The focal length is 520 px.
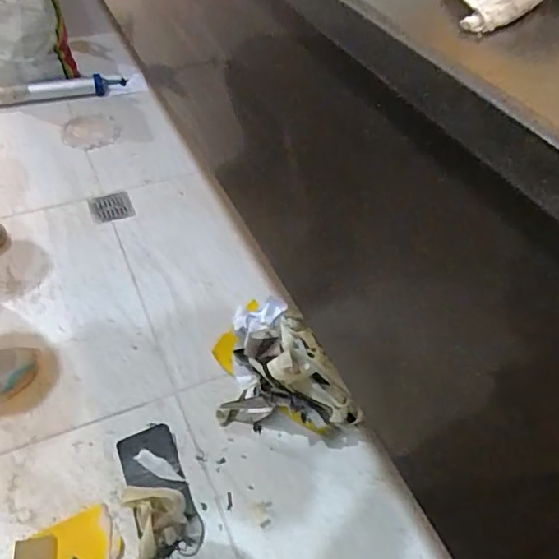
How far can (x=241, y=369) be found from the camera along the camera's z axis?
101.5 cm

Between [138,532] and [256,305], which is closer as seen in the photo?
[138,532]

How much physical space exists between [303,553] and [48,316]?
65.2 centimetres

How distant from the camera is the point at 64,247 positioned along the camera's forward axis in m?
1.169

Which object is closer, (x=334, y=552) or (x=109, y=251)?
(x=334, y=552)

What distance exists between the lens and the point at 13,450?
87.0 centimetres

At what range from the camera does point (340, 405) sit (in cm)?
89.9

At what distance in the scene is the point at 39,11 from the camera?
1289mm

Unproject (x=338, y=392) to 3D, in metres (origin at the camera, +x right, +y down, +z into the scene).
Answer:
(0.096, 0.190, 0.914)

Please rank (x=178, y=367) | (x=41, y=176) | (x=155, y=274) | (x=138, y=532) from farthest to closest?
1. (x=41, y=176)
2. (x=155, y=274)
3. (x=178, y=367)
4. (x=138, y=532)

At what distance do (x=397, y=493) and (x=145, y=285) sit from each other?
24.76 inches

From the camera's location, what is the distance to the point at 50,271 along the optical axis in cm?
111.8

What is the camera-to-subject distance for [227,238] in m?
1.250

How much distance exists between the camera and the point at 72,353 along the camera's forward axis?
1001 millimetres

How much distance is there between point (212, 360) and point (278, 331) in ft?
0.505

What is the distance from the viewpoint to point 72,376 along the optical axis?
3.173 ft

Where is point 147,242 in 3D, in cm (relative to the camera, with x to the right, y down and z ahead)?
(-31.2, -8.6, 120.6)

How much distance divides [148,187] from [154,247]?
9.06 inches

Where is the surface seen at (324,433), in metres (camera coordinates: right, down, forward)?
(0.075, 0.267, 0.946)

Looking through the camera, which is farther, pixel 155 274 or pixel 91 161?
pixel 91 161

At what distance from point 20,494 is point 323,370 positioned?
53.0 cm

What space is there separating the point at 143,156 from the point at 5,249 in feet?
1.523

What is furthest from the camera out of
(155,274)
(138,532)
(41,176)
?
(41,176)
